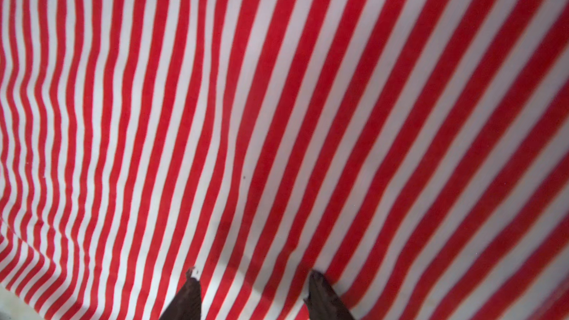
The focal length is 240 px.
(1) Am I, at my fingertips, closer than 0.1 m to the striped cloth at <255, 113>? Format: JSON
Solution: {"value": true}
